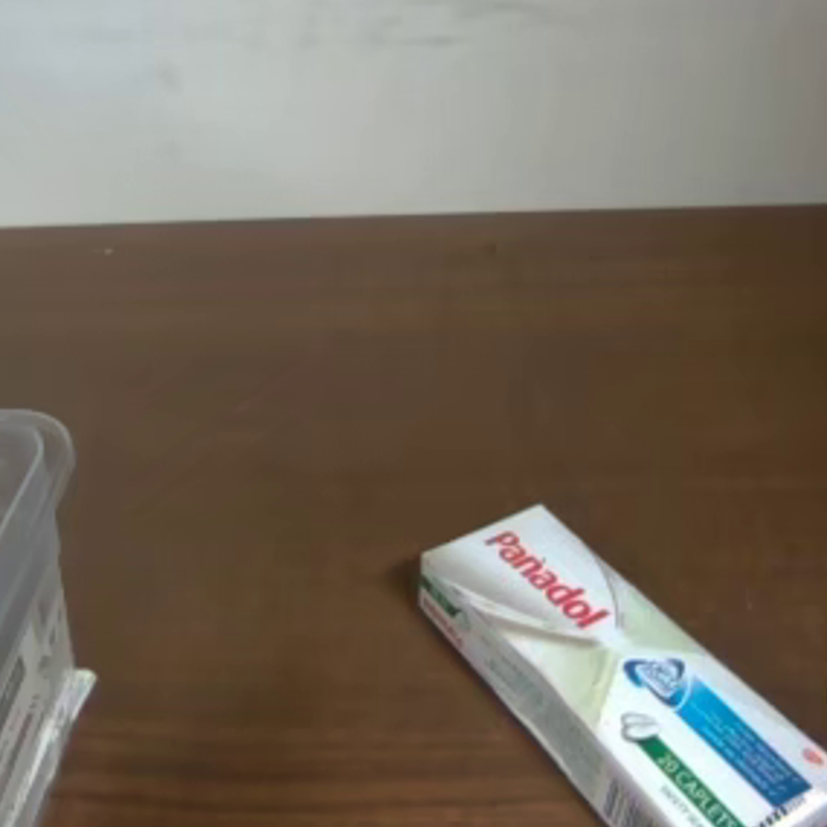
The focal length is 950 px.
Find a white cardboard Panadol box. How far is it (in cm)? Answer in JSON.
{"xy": [680, 755], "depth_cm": 23.8}
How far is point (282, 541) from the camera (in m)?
0.358
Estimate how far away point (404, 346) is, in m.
0.480
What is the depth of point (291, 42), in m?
0.572
